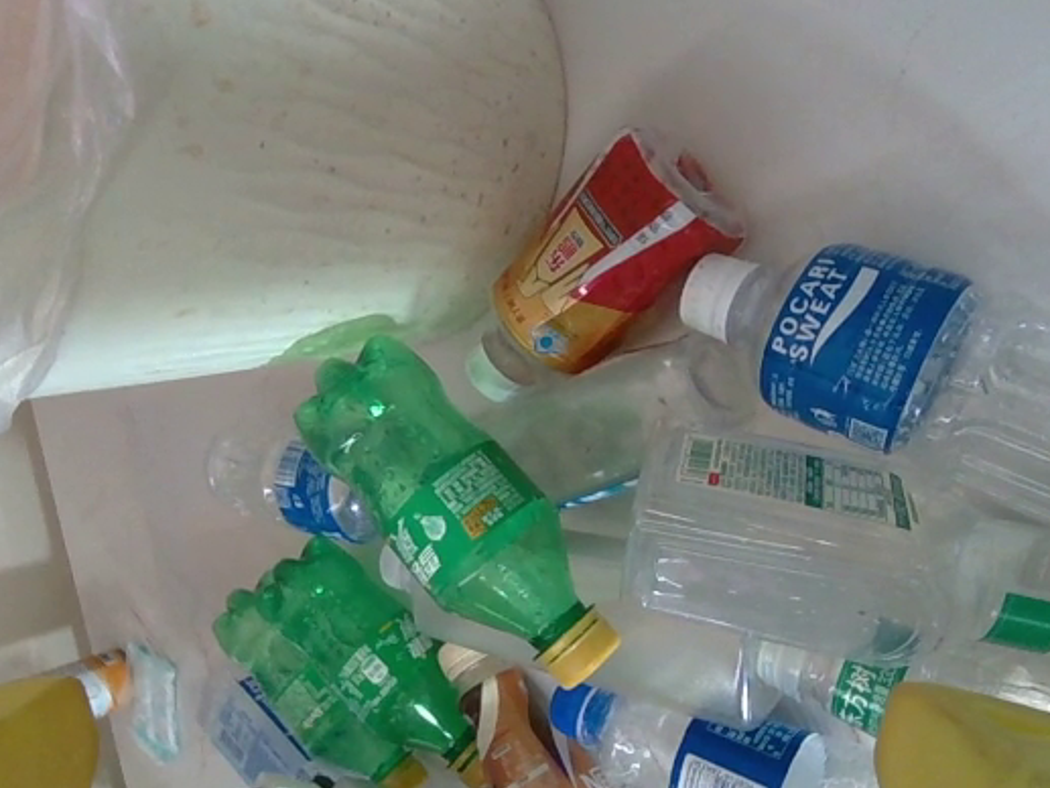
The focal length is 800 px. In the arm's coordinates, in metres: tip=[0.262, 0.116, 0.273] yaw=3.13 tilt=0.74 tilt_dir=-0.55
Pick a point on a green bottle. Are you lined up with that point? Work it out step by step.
Green bottle: at (464, 516)
Spot straight below the gripper: (877, 488)
Gap right in the picture ≈ -0.133 m
Gap up in the picture ≈ -0.022 m
Picture right, in the arm's axes = (cos(yaw), sin(yaw)) = (cos(3.13), sin(3.13)) = (-1.000, 0.012)
Picture up, in the arm's axes = (-sin(yaw), cos(yaw)) = (-0.012, -1.000)
Move = gap right × picture right + gap up × picture up = -0.133 × (-1.000, 0.012) + (-0.022) × (-0.012, -1.000) = (0.133, 0.020) m
Goal = tip + move = (0.262, 0.116) + (0.133, 0.020) = (0.395, 0.136) m
Length of the move = √(0.133² + 0.020²) = 0.134 m
Lined up (within 0.02 m)? 0.134 ≥ 0.02, so no
